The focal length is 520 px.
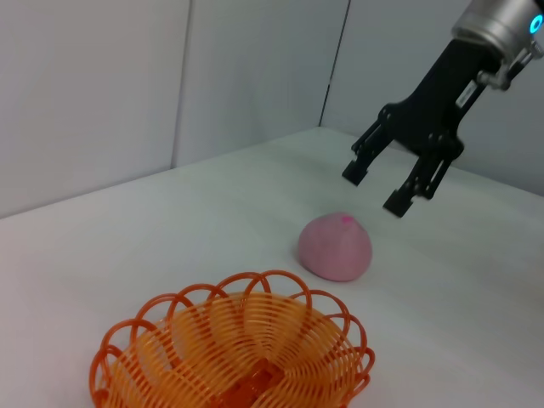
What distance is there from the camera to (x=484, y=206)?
69.2 centimetres

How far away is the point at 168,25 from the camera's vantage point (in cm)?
52.5

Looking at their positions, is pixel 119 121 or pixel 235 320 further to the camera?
pixel 119 121

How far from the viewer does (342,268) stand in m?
0.43

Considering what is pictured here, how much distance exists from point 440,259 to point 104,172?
0.35m

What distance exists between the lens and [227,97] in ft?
2.15

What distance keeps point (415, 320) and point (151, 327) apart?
0.724 ft

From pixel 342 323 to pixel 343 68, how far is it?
60.1cm

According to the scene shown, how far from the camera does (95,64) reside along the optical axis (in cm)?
46.6

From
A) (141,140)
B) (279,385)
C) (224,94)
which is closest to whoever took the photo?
(279,385)

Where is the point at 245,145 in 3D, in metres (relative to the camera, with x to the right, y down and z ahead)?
(-0.030, -0.087, 0.735)

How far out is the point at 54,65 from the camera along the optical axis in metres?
0.43

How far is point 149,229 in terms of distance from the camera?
47.1 centimetres

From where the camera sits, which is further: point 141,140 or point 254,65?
point 254,65

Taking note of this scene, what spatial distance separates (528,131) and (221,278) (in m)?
0.59

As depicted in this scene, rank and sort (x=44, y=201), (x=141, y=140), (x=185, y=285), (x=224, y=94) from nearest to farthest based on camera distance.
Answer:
1. (x=185, y=285)
2. (x=44, y=201)
3. (x=141, y=140)
4. (x=224, y=94)

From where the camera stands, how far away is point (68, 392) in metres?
0.29

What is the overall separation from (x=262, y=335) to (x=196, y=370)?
5.2cm

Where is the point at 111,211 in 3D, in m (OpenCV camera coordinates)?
(-0.145, 0.004, 0.490)

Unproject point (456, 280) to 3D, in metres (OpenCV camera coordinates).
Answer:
(0.178, 0.070, 0.488)

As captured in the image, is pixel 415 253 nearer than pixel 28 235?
No

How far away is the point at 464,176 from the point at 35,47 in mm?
632

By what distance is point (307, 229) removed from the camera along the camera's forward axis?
1.514 feet
